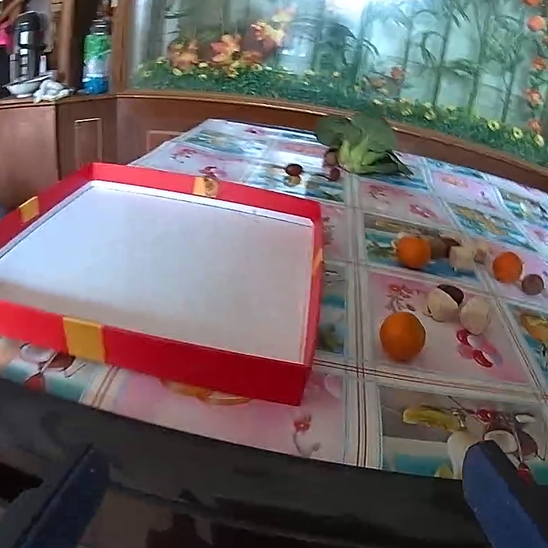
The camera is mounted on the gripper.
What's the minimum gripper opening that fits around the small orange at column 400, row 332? ~3.2 cm
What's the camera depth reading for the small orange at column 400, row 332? ~27.0 cm
